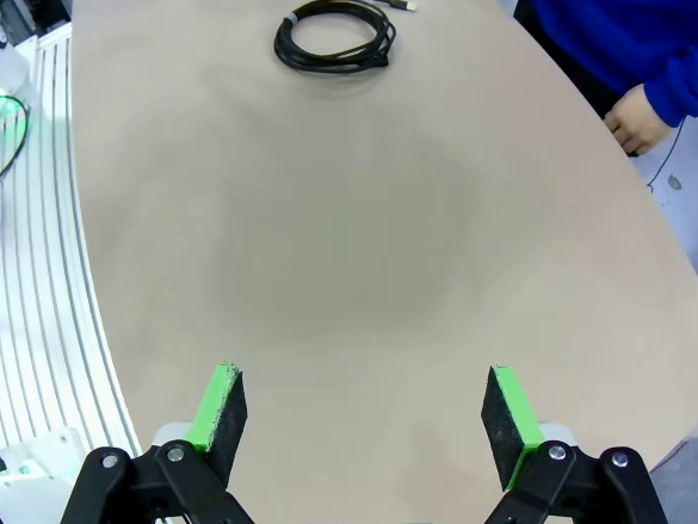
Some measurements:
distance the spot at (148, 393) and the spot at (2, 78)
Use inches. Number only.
28.4
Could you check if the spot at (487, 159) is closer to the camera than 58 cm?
Yes
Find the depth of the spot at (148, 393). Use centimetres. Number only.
33.4
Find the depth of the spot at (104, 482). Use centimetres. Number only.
7.7
